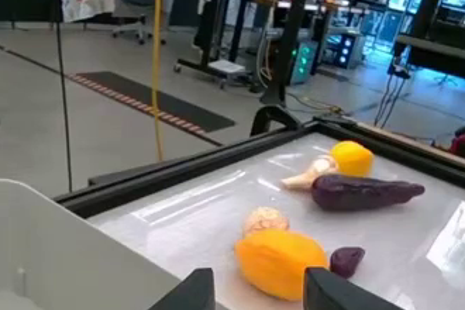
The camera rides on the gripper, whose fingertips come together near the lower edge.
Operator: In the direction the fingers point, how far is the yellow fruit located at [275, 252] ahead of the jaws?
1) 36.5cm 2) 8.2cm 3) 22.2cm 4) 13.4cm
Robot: 3
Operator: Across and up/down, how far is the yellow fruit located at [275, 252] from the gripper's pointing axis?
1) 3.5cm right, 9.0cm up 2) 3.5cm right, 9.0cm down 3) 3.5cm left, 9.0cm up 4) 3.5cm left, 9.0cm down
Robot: 2
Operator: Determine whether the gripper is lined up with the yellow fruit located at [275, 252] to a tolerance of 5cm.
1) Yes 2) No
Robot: 2
